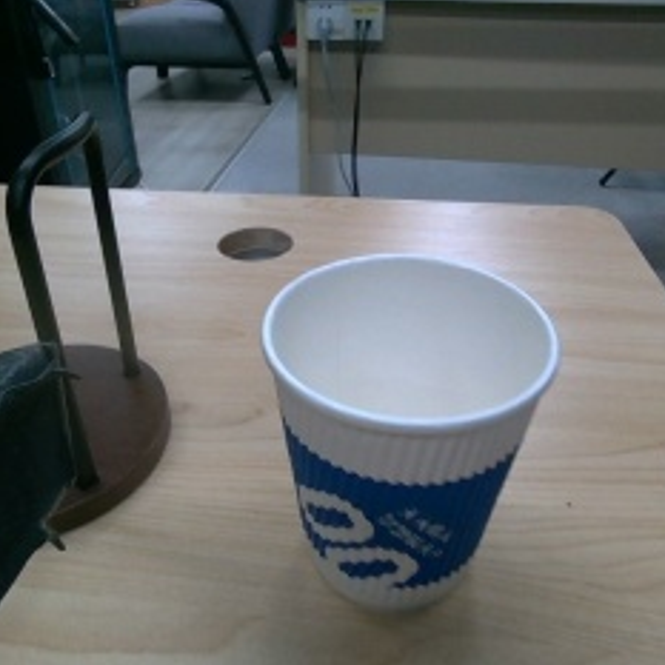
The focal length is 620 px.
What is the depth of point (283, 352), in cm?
18.0
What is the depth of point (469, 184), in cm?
223.5
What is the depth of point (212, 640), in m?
0.188
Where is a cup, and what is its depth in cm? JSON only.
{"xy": [412, 343], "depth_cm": 21.1}
